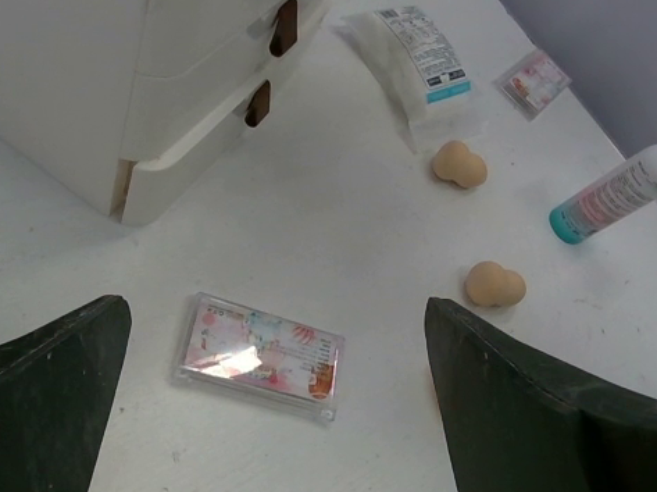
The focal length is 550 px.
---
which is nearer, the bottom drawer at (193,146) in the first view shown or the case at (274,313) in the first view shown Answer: the bottom drawer
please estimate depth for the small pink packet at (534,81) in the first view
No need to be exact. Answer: 683 mm
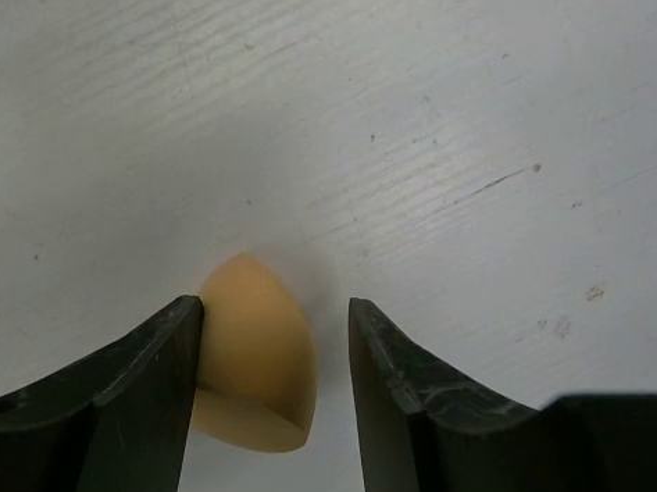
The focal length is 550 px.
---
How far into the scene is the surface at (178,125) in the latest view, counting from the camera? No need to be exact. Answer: 154 mm
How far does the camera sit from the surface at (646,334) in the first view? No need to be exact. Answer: 578 mm
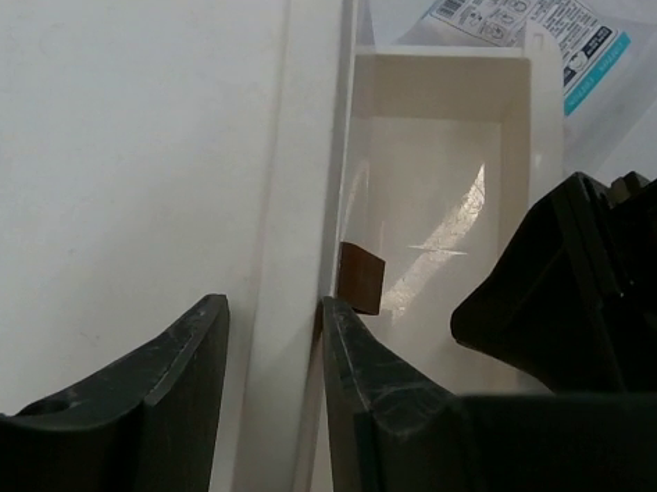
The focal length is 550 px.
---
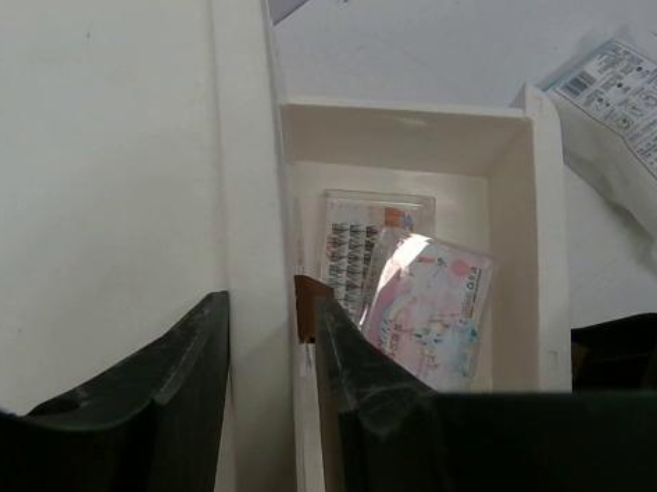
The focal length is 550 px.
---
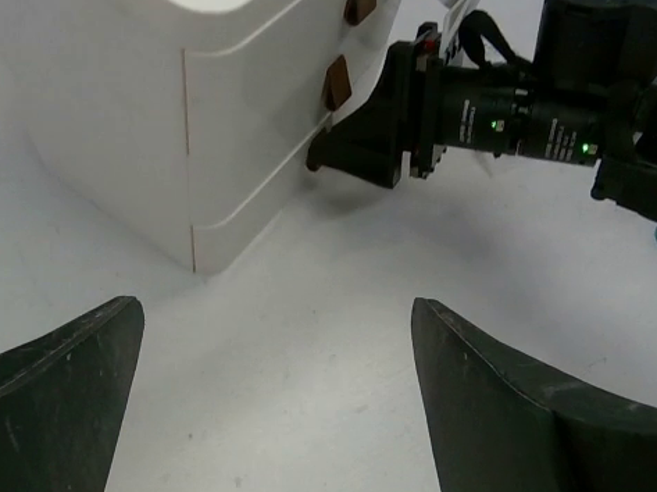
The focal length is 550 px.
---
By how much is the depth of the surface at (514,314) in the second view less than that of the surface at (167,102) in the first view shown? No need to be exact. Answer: 101 mm
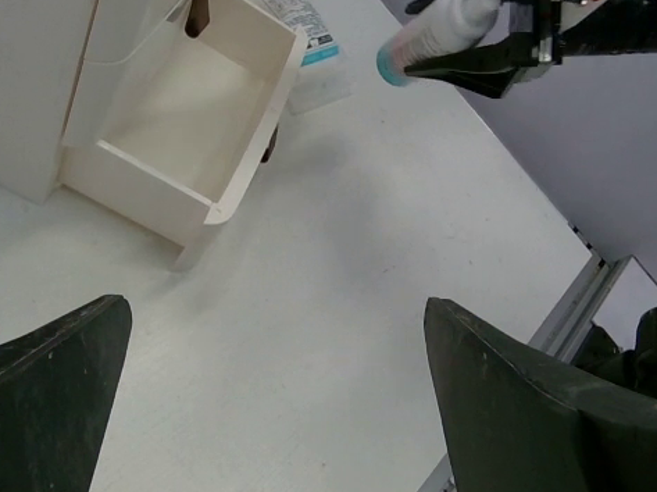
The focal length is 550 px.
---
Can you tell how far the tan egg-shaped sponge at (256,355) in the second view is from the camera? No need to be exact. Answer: 150 mm
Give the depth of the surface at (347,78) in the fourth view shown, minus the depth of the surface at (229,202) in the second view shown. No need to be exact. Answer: 274 mm
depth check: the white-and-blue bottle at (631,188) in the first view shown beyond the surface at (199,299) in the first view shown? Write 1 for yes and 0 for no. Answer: 1
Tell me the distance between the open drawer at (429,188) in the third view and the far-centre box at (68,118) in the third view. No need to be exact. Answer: 204 mm
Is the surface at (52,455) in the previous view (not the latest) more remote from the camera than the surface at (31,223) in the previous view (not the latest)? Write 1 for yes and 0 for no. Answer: 0
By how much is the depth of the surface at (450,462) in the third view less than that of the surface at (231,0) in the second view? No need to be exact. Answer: 116 mm
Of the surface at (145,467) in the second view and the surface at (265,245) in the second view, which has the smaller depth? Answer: the surface at (145,467) in the second view
